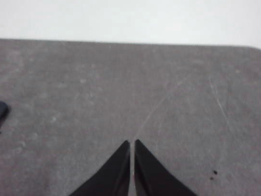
* **depth of the spot at x=168, y=32:** 692 mm.
* **the spot at x=238, y=61 depth:** 612 mm.
* **estimated depth of the spot at x=194, y=108:** 393 mm.
* **direct distance the spot at x=210, y=129–the spot at x=19, y=139:** 282 mm.
* **the spot at x=65, y=125 camera range:** 333 mm.
